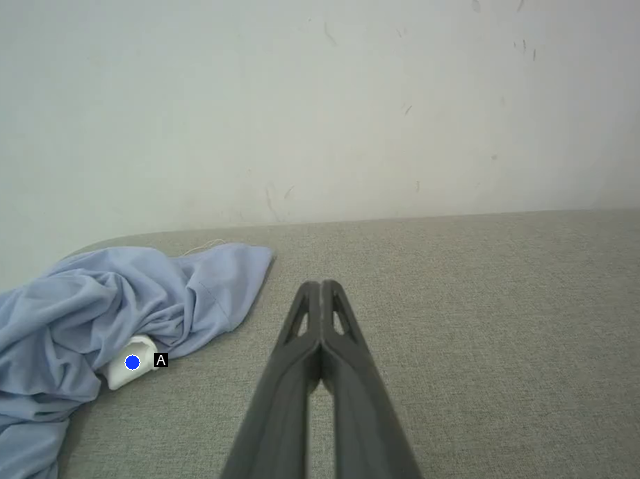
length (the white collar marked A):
4.4 centimetres
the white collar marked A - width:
2.5 centimetres
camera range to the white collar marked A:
25.5 centimetres
